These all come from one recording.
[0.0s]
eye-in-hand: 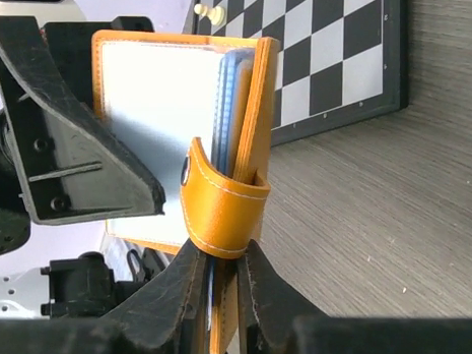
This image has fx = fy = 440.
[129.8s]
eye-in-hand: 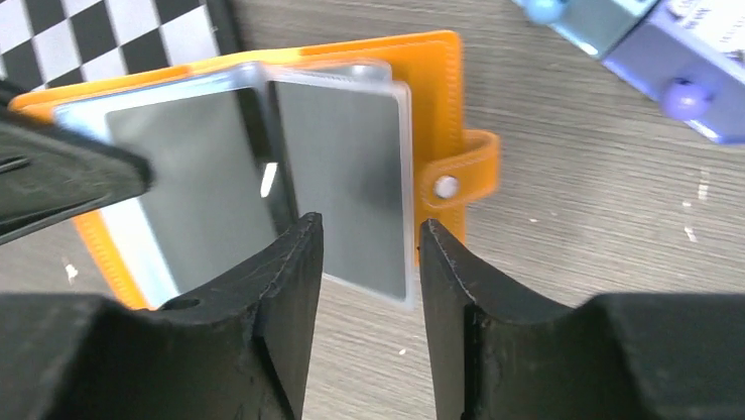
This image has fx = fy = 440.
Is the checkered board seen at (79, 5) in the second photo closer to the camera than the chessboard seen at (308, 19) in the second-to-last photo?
yes
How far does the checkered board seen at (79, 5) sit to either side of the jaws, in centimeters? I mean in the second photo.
left by 20.7 cm
